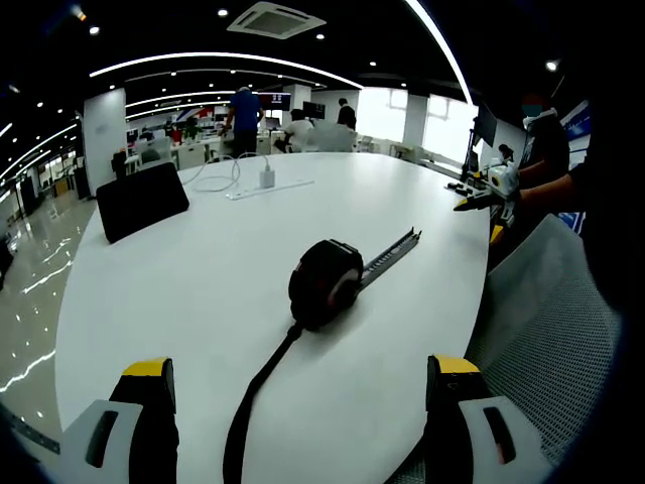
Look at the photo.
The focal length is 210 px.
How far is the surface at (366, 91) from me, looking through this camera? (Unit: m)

Approximately 4.780 meters.

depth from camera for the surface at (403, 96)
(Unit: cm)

Estimated at 405.7 centimeters.

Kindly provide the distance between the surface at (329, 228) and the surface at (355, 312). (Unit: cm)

About 20.9 centimeters.

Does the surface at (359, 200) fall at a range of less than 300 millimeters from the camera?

no

